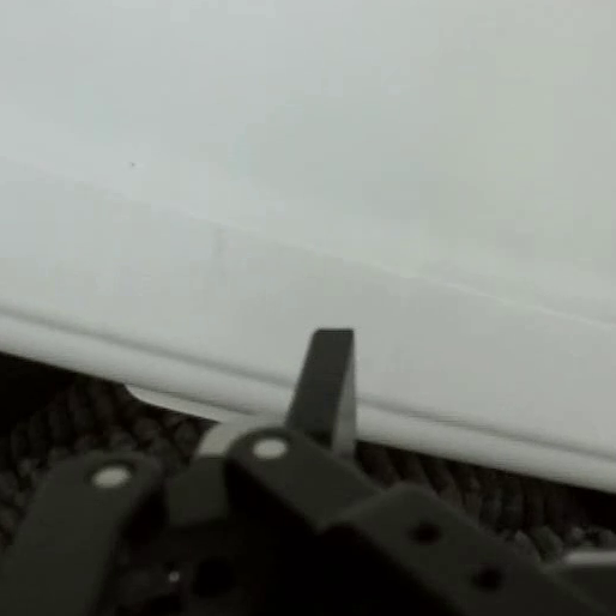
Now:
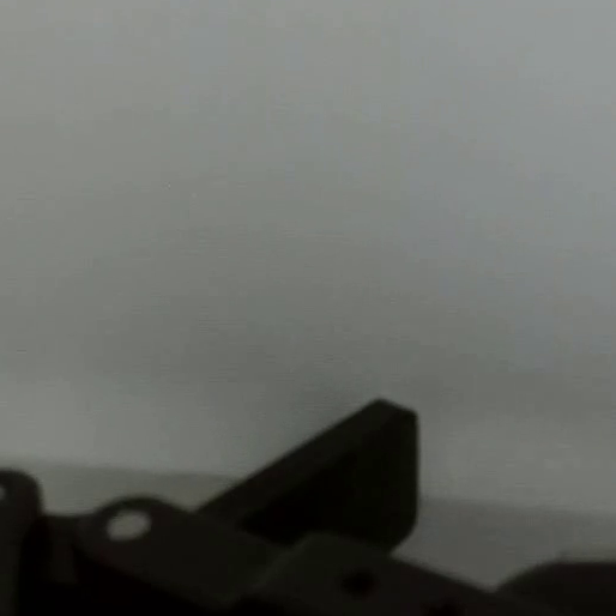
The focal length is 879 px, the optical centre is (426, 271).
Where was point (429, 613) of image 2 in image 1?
on the gripper
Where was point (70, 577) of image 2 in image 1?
on the gripper
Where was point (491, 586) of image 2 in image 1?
on the gripper
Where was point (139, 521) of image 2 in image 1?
on the gripper
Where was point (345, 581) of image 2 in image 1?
on the gripper
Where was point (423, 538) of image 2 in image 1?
on the gripper
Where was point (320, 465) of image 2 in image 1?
on the gripper
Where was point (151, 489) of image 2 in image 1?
on the gripper
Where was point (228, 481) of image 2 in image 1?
on the gripper
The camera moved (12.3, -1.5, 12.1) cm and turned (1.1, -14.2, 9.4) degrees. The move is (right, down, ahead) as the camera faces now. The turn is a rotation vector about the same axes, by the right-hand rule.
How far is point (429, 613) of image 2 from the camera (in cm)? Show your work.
Match in image 1: it moves with the camera, so can't triangulate
Depth ≈ 8.3 cm
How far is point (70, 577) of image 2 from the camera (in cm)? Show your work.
Match in image 1: it moves with the camera, so can't triangulate
Depth ≈ 9.1 cm
